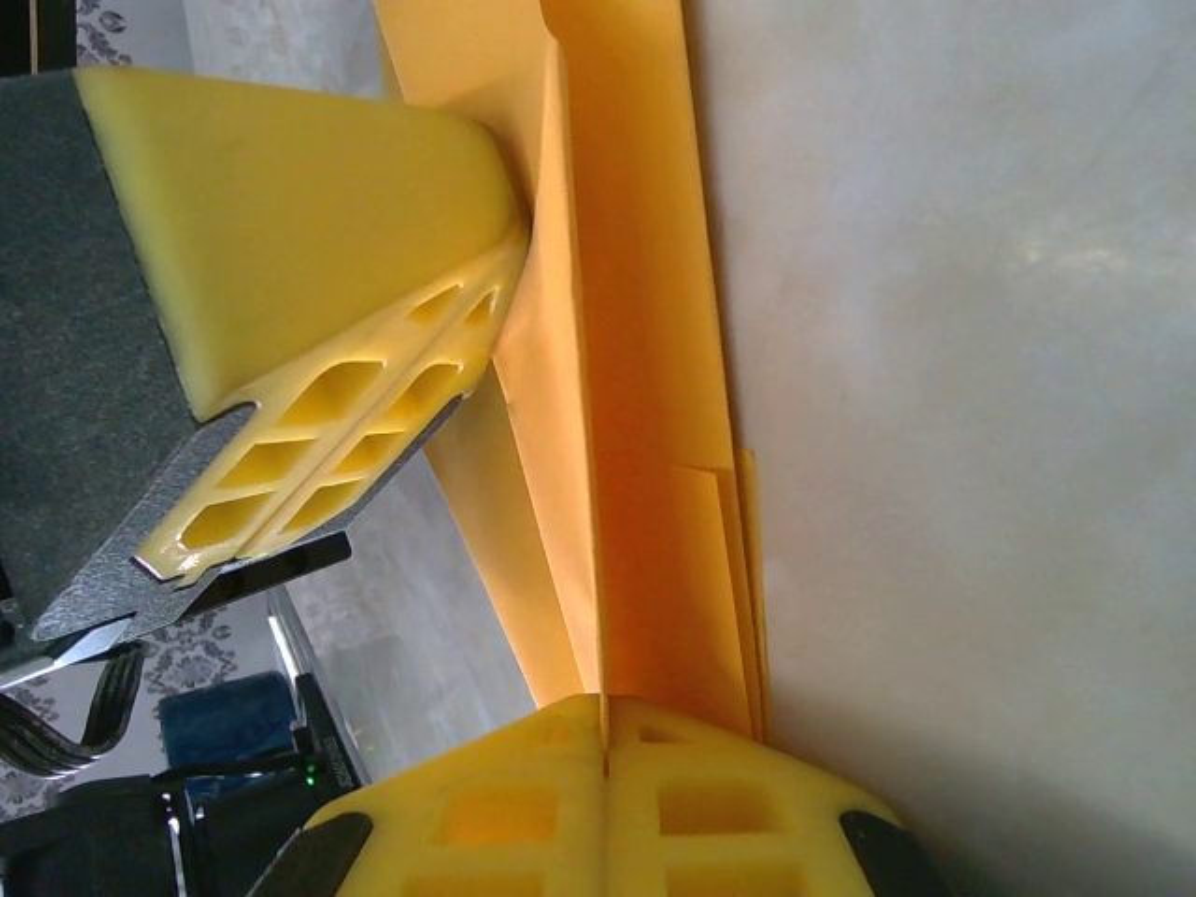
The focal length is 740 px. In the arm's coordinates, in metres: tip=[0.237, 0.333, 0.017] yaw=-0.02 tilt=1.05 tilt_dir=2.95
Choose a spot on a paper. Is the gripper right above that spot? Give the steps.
Paper: pixel (636, 374)
Where the gripper would land: (665, 710)
Error right in the picture ~ 0.002 m
Error up in the picture ~ 0.046 m
Picture right, in the arm's axes = (cos(yaw), sin(yaw)) = (cos(-0.02), sin(-0.02)) = (1.000, -0.020)
Picture up, in the arm's axes = (-sin(yaw), cos(yaw)) = (0.020, 1.000)
Move = error right * picture right + error up * picture up = 0.002 * (1.000, -0.020) + 0.046 * (0.020, 1.000) = (0.003, 0.046) m
Target = tip + move = (0.237, 0.333) + (0.003, 0.046) = (0.240, 0.379) m
Length of the move = sqrt(0.003**2 + 0.046**2) = 0.046 m
Lined up (within 0.02 m)? 0.046 >= 0.02, so no
